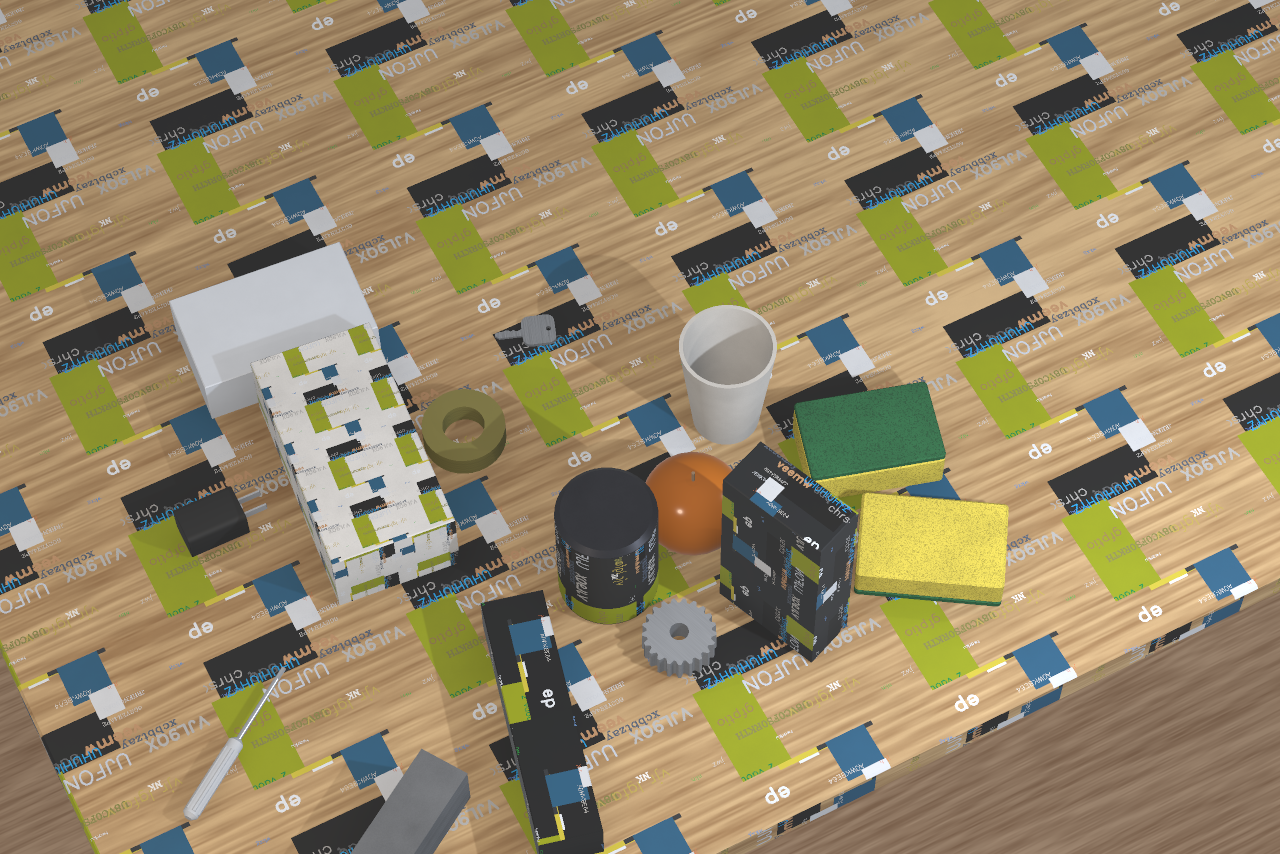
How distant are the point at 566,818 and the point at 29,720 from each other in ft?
3.860

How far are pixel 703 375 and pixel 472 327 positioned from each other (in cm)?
19.1

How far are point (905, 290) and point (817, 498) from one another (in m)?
0.339

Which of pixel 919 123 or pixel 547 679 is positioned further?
pixel 919 123

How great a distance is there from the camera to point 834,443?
2371 mm

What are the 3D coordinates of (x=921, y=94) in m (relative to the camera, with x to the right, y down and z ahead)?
(0.228, -0.269, 2.581)

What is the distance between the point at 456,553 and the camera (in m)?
2.352

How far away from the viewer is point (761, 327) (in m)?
2.358

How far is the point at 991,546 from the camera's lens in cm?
233.3

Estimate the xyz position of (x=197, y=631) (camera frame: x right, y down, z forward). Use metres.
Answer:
(-0.324, 0.150, 2.339)

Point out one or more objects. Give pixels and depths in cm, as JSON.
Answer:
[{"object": "box", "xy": [355, 463], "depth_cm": 233.5}]

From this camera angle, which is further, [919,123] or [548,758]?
[919,123]

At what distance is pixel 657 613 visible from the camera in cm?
232.0

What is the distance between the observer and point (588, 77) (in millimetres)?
2593

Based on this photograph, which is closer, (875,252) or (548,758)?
(548,758)

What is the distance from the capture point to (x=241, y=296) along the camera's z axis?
243.3 cm

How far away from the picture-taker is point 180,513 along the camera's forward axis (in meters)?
2.359

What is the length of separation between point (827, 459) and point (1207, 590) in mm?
296
